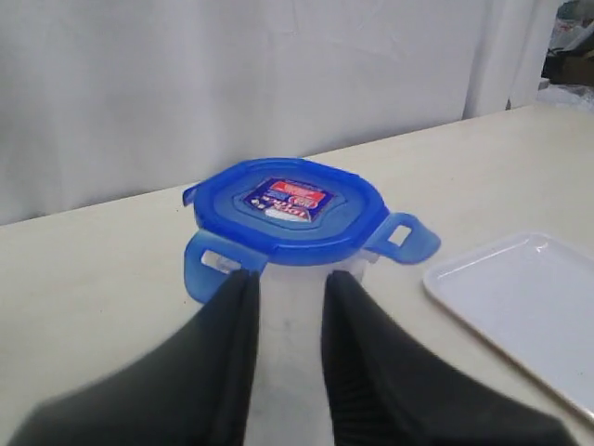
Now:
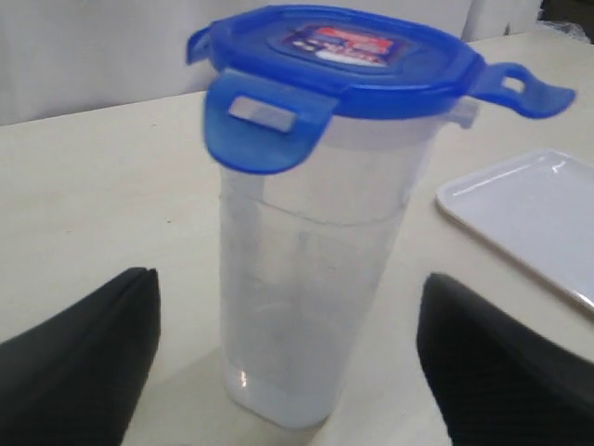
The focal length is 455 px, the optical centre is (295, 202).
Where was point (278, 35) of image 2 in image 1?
[242, 194]
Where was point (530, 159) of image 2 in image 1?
[515, 240]
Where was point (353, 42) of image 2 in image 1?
[295, 197]
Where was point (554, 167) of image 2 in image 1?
[538, 248]
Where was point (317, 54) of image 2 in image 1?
[266, 211]
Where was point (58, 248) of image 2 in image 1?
[87, 328]
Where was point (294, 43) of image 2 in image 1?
[252, 201]
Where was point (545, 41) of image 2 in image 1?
[549, 115]
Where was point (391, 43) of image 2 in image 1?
[323, 195]
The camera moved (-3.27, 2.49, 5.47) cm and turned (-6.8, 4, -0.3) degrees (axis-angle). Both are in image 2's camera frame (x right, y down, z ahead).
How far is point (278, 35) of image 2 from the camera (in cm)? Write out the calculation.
Same point in image 1: (242, 194)
Lens distortion: small
Corrected for the turn = (242, 194) rotated by (6.8, -4, 0.3) degrees = (209, 139)
Disparity in y = 139 - 35 = 104 px
Pixels from centre = 139 - 202 = -63 px
Depth = (focal length * move down - pixels from centre * move ahead) / disparity = (455 * 2.49 - (-63) * 5.47) / 104 = (1132.95 - (-344.61)) / 104 = 1477.56 / 104 = 14.2 cm
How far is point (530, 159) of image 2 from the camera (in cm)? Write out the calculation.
Same point in image 1: (515, 240)
Lens distortion: small
Corrected for the turn = (515, 240) rotated by (6.8, -4, 0.3) degrees = (476, 187)
Disparity in x = 476 - 530 = -54 px
Pixels from centre = 476 - 295 = 181 px
Depth = (focal length * move right - pixels from centre * move ahead) / disparity = (455 * (-3.27) - 181 * 5.47) / (-54) = (-1487.85 - 990.07) / (-54) = -2477.92 / (-54) = 45.9 cm
